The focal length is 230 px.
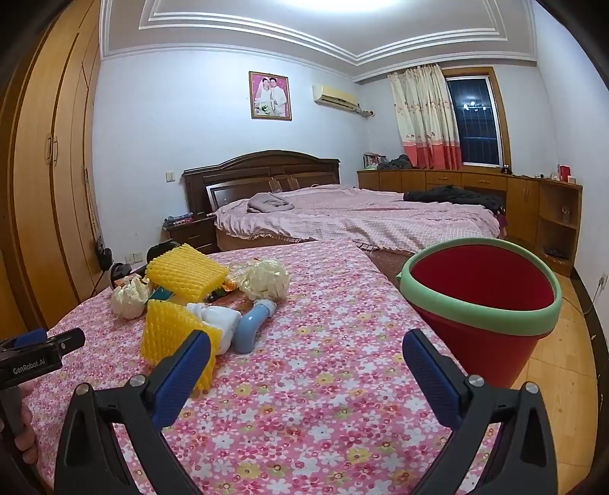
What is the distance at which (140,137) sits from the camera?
5.030 ft

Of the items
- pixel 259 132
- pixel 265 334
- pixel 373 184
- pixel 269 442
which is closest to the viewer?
pixel 269 442

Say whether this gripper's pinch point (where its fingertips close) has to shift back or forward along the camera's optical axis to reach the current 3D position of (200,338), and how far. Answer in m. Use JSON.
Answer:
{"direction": "back", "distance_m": 0.033}

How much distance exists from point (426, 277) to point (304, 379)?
0.272 metres

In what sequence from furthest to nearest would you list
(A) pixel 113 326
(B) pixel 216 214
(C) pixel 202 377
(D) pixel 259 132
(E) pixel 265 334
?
1. (D) pixel 259 132
2. (B) pixel 216 214
3. (A) pixel 113 326
4. (E) pixel 265 334
5. (C) pixel 202 377

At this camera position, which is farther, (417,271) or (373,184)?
(373,184)

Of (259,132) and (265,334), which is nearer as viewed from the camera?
(265,334)

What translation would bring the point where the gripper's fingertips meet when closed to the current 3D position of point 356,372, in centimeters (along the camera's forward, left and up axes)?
(2.7, -3.7, -4.3)

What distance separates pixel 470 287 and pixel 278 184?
2436 mm

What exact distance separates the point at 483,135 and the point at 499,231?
2609mm

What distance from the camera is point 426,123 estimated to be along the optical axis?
254.9cm

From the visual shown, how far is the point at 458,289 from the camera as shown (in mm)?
348

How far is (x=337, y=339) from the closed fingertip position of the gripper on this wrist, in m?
0.082

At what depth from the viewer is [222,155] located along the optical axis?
212.5 centimetres

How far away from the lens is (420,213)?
3.241 ft

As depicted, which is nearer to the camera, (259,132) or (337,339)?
(337,339)

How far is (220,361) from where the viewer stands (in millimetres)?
181

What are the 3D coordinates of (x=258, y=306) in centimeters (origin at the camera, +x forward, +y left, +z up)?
(23.4, 4.8, -4.3)

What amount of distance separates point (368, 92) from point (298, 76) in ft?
4.722

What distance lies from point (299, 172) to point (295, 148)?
327mm

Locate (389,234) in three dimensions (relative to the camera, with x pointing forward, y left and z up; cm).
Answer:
(78.9, -29.8, 10.6)

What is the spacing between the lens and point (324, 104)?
2.783 metres

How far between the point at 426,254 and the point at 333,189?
250.1cm

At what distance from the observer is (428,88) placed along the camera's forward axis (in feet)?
7.334

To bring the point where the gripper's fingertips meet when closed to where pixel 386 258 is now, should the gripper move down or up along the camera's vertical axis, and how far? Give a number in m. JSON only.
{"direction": "up", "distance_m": 0.057}

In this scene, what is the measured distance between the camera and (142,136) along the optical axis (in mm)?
1540

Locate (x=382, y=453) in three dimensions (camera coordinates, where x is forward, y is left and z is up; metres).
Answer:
(0.090, -0.042, -0.102)
